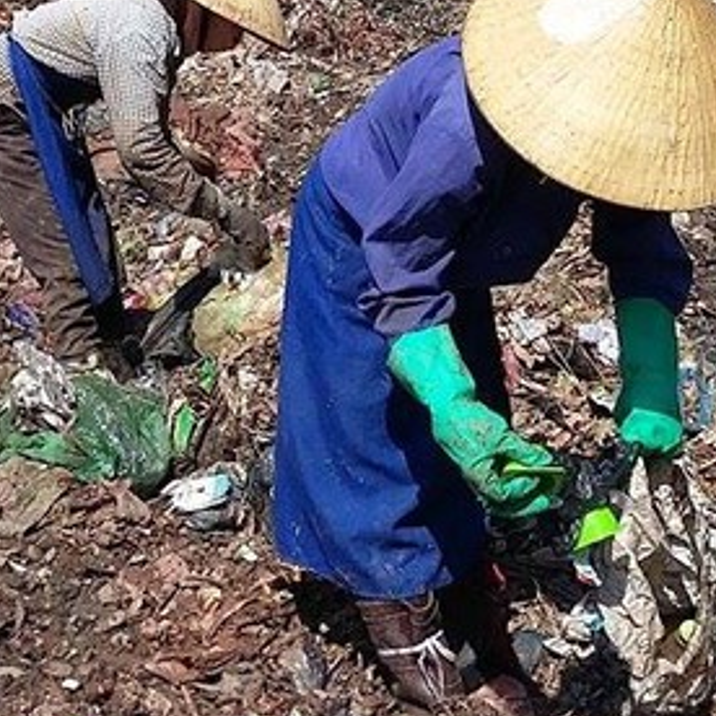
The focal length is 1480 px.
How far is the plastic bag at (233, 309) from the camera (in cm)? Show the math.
Opposite edges: (283, 247), (197, 352)
Physical size ≈ 33.4 cm
Apparent size = sqrt((283 - 197)^2 + (352 - 247)^2) = 136 px
Distance = focal length * physical size / apparent size = 1480 * 33.4 / 136 = 363.5 cm
